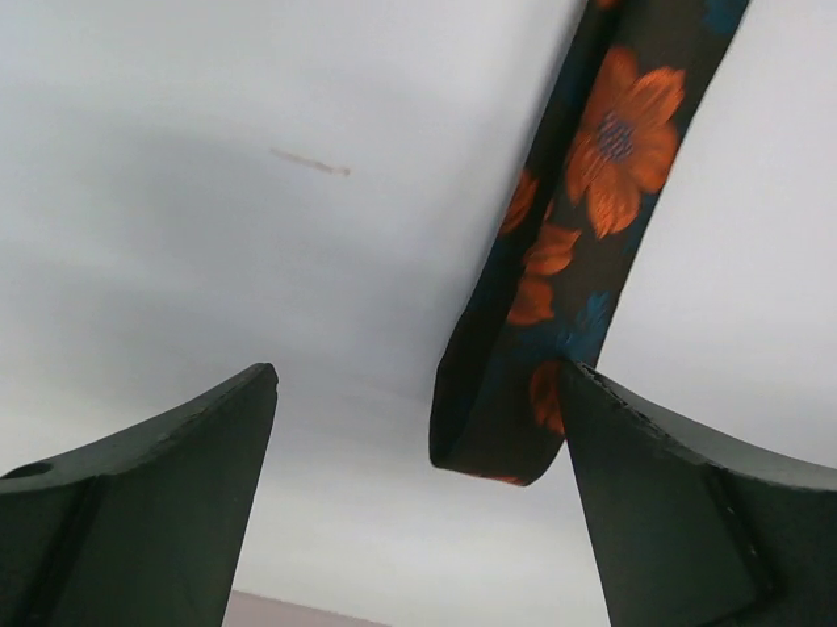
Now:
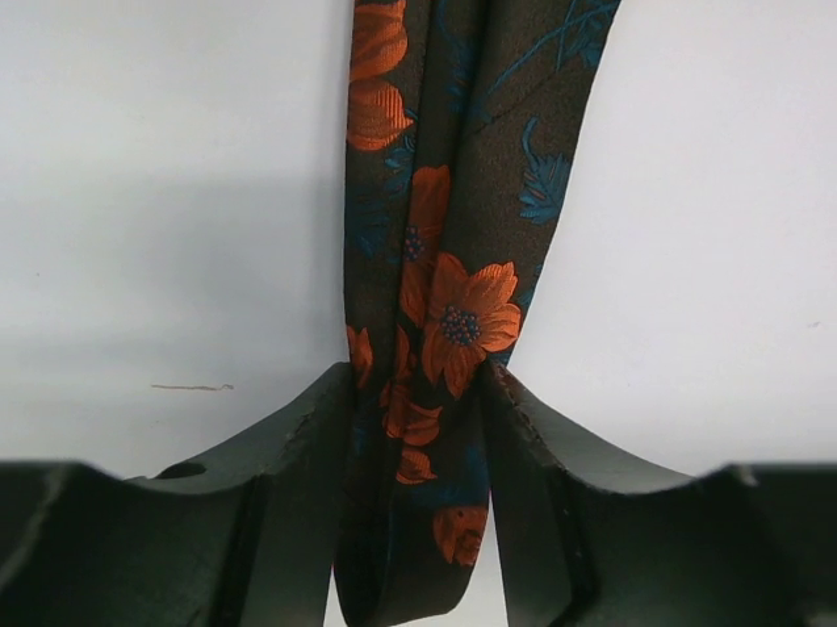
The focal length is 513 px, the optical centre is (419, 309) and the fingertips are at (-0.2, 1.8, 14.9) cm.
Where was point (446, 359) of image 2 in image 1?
[592, 176]
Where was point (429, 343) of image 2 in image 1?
[578, 154]
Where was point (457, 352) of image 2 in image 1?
[605, 170]
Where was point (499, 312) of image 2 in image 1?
[656, 132]
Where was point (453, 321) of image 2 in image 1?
[608, 132]
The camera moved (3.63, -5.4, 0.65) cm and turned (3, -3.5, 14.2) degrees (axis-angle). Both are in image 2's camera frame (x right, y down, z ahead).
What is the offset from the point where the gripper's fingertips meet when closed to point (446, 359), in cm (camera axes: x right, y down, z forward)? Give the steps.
Match in image 1: (592, 176)
Lens distortion: small
Without the rotation = (592, 176) rotated by (-3, 3.5, -14.2) degrees = (589, 159)
Parallax in y = 159 - 359 = -200 px
Pixels from centre = 159 - 309 = -150 px
Depth = (focal length · move down - pixels from centre · move ahead) / parallax = (513 · (-5.4) - (-150) · 0.65) / (-200) = (-2770.2 - (-97.5)) / (-200) = -2672.7 / (-200) = 13.4 cm
Right of the camera = (x - centre x) · depth / focal length = (446 - 419) · 13.4 / 513 = 0.7 cm
Down from the camera = (y - centre y) · depth / focal length = (359 - 309) · 13.4 / 513 = 1.3 cm
From the fingertips = (right, down, depth) - fingertips = (0.7, 1.3, 13.4) - (-0.2, 1.8, 14.9) = (0.9, -0.5, -1.5) cm
Between the fingers? maybe
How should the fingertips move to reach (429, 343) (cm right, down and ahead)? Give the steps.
Match in image 1: (578, 154)
Lens distortion: small
Without the rotation = (578, 154) rotated by (-3, 3.5, -14.2) degrees = (570, 142)
Parallax in y = 142 - 343 = -201 px
Pixels from centre = 142 - 309 = -167 px
Depth = (focal length · move down - pixels from centre · move ahead) / parallax = (513 · (-5.4) - (-167) · 0.65) / (-201) = (-2770.2 - (-108.55)) / (-201) = -2661.65 / (-201) = 13.2 cm
Right of the camera = (x - centre x) · depth / focal length = (429 - 419) · 13.2 / 513 = 0.3 cm
Down from the camera = (y - centre y) · depth / focal length = (343 - 309) · 13.2 / 513 = 0.9 cm
From the fingertips = (right, down, depth) - fingertips = (0.3, 0.9, 13.2) - (-0.2, 1.8, 14.9) = (0.5, -0.9, -1.7) cm
Between the fingers? no
